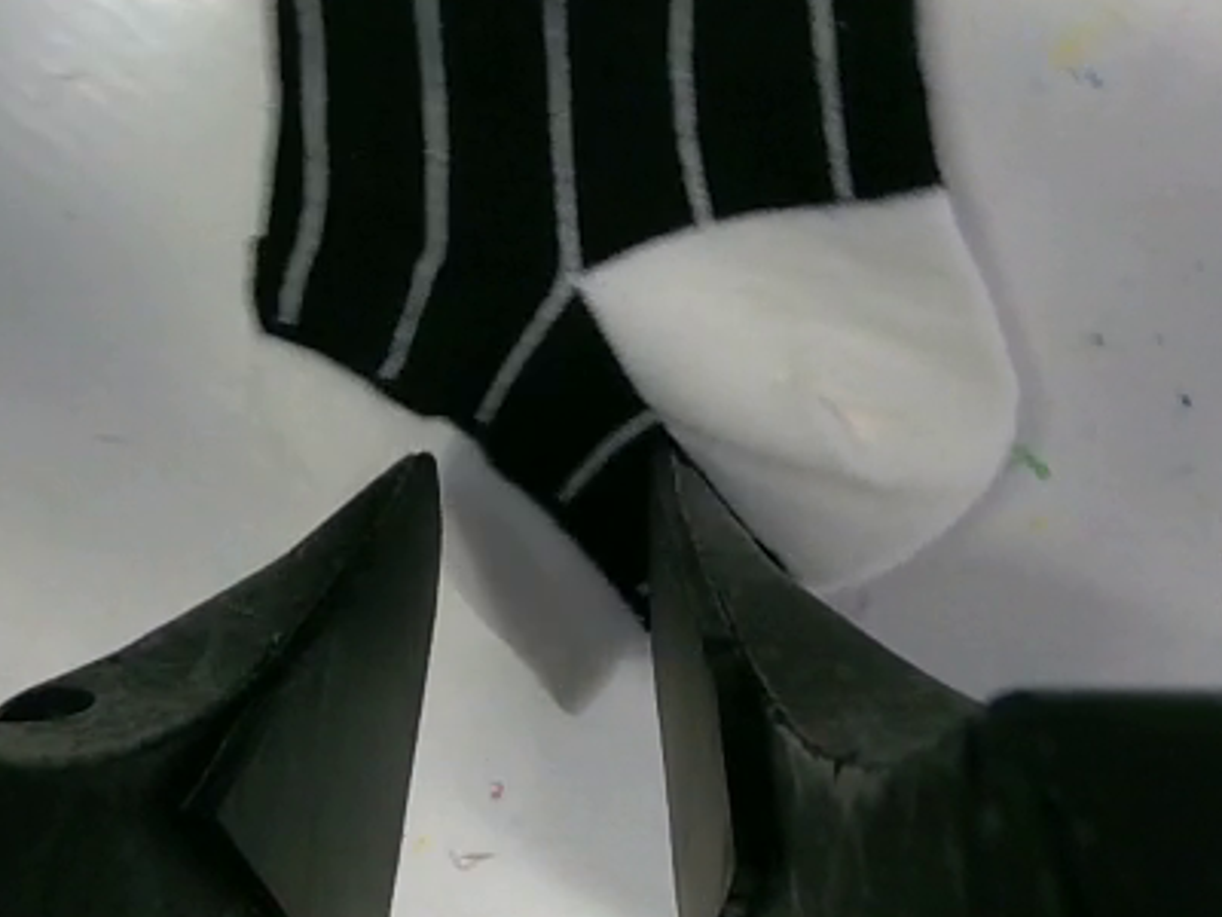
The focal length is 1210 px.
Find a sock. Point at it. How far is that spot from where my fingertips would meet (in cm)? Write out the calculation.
Where the fingertips would meet: at (541, 489), depth ~ 14.9 cm
Sock: at (609, 200), depth ~ 15.4 cm
Ahead = object depth - fingertip depth = 15.4 - 14.9 = 0.5 cm
Right of the fingertips ~ 0.8 cm
Down from the fingertips ~ -3.6 cm
Straight-line distance = sqrt(ahead**2 + right**2 + down**2) = sqrt(0.5**2 + 0.8**2 + (-3.6)**2) = 3.7 cm
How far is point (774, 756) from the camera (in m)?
0.068
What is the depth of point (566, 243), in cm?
15.7
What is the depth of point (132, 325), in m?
0.177
